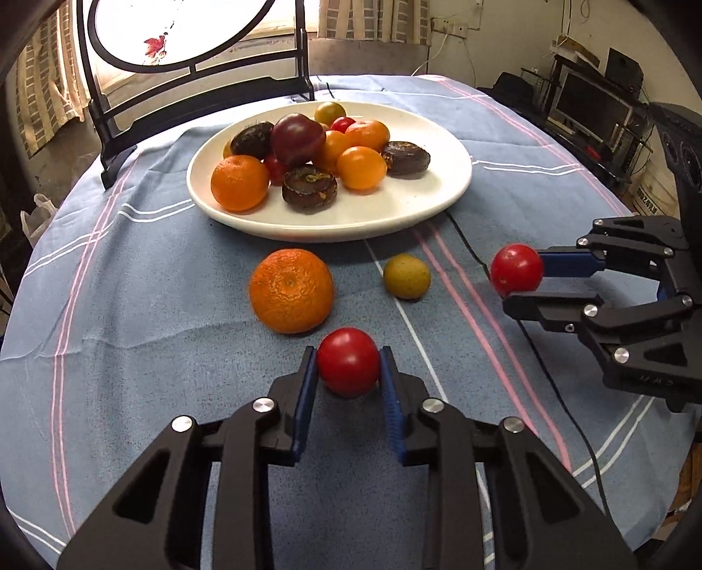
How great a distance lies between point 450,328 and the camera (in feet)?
0.48

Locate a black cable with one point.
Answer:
[463,238]

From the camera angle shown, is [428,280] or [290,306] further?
[428,280]

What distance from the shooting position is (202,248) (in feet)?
0.58

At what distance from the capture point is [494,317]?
0.15 m

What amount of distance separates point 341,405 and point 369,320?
50mm

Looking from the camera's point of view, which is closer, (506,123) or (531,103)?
(506,123)

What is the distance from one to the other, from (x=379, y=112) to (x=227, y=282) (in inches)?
10.56

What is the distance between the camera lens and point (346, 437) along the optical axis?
0.11 meters

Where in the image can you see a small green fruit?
[407,276]

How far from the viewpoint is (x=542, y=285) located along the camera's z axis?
0.16m

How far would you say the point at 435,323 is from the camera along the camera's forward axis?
0.483 ft

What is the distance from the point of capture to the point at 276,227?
14.1cm

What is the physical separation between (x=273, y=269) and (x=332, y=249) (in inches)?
2.38

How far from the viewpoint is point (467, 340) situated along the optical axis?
141 mm

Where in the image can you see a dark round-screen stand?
(119, 154)

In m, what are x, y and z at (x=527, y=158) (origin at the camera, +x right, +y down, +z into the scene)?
(0.261, -0.188, 0.291)

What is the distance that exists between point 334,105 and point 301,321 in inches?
10.07

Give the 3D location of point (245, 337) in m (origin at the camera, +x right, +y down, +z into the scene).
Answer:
(-0.056, 0.027, 0.139)

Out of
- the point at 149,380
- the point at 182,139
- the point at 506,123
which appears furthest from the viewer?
the point at 506,123
